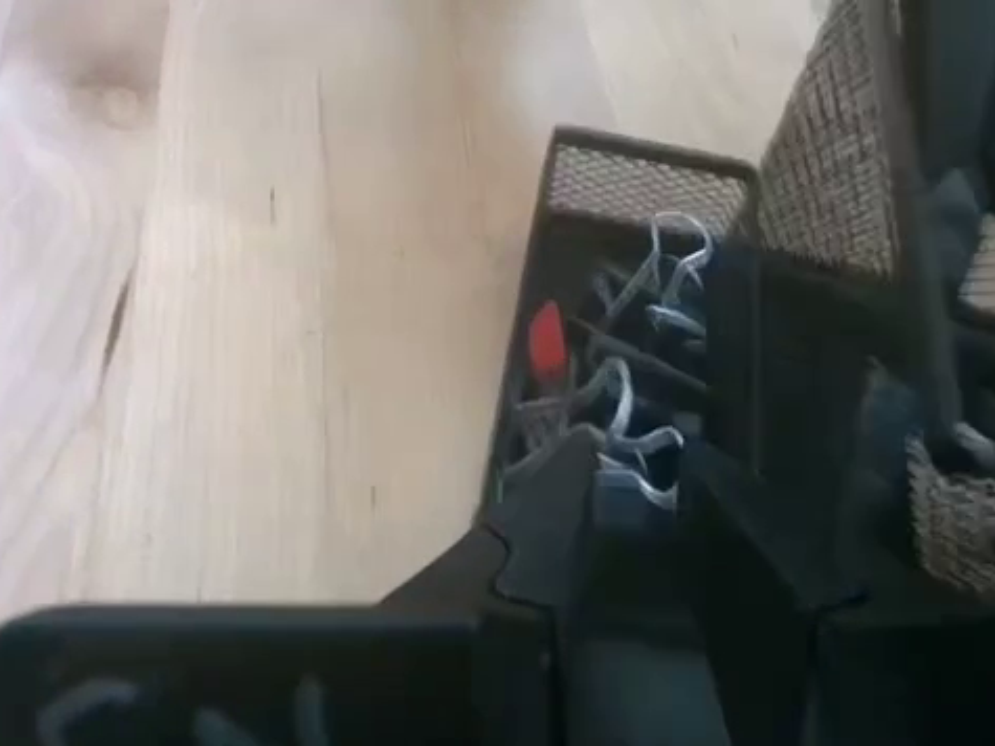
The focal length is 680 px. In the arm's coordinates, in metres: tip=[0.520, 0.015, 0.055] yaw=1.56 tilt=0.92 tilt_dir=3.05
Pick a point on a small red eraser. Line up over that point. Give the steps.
Small red eraser: at (547, 342)
Going straight down, the gripper lands at: (595, 572)
Gap right in the image: about -0.012 m
Gap up in the image: about 0.055 m
Image right, in the arm's axes = (cos(yaw), sin(yaw)) = (cos(1.56), sin(1.56)) = (0.011, 1.000)
Image up, in the arm's axes = (-sin(yaw), cos(yaw)) = (-1.000, 0.011)
Move = gap right * image right + gap up * image up = -0.012 * (0.011, 1.000) + 0.055 * (-1.000, 0.011) = (-0.055, -0.011) m
Target = tip + move = (0.520, 0.015) + (-0.055, -0.011) = (0.465, 0.004) m
Length of the move = sqrt((-0.055)^2 + (-0.011)^2) = 0.056 m
Lined up before the move (within 0.02 m)? 0.056 >= 0.02, so no
